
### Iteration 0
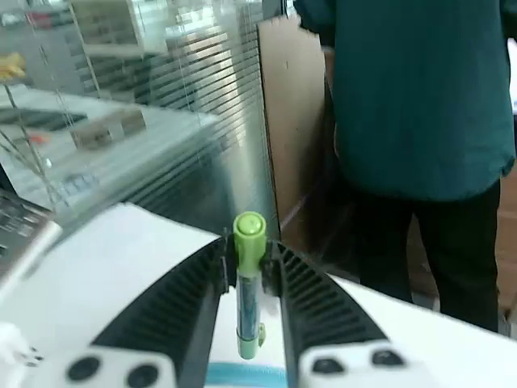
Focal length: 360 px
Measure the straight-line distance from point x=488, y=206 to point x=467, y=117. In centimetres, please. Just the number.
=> 24.8

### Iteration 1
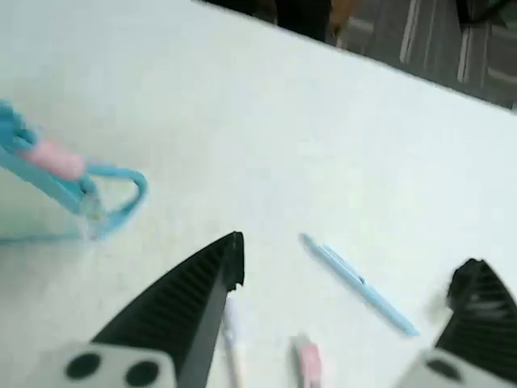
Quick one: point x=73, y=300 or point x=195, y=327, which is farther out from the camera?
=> point x=73, y=300

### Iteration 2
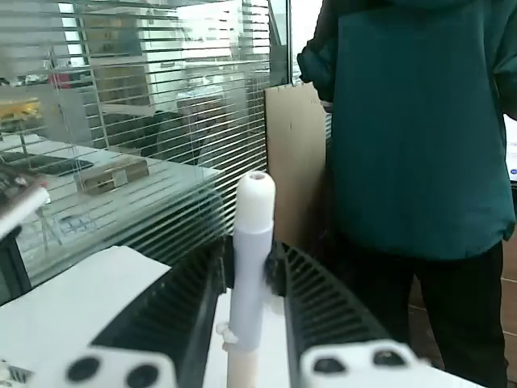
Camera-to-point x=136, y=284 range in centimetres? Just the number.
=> 62.3
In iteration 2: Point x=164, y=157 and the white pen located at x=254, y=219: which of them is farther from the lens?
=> point x=164, y=157

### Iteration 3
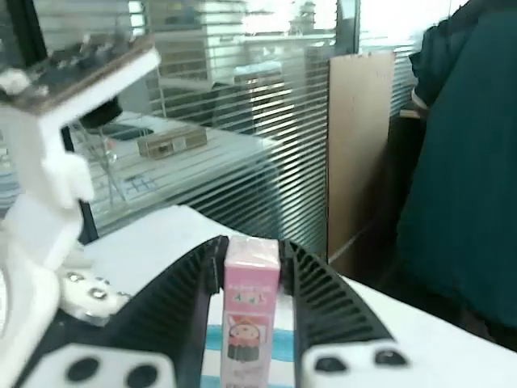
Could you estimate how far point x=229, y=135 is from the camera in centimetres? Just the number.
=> 91.6
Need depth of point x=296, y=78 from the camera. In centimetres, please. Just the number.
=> 105.1
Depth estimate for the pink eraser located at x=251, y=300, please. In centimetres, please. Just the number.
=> 12.4
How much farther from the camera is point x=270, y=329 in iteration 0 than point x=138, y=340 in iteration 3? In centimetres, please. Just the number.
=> 39.6
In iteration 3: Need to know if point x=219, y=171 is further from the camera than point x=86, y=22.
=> Yes
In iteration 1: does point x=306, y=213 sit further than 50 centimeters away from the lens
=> No
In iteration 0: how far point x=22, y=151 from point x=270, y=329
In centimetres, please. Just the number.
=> 56.0
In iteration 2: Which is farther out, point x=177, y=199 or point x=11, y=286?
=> point x=177, y=199
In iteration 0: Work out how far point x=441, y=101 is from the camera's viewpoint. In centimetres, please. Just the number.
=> 68.9
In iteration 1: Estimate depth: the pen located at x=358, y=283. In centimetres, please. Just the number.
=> 33.5
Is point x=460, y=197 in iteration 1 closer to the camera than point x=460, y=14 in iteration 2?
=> Yes
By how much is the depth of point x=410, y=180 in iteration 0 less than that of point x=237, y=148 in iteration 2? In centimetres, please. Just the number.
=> 31.9
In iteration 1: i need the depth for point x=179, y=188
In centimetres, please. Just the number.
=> 33.6
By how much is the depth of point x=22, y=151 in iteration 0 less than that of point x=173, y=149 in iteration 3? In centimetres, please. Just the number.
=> 13.9
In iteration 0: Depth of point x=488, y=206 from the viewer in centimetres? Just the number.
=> 81.9
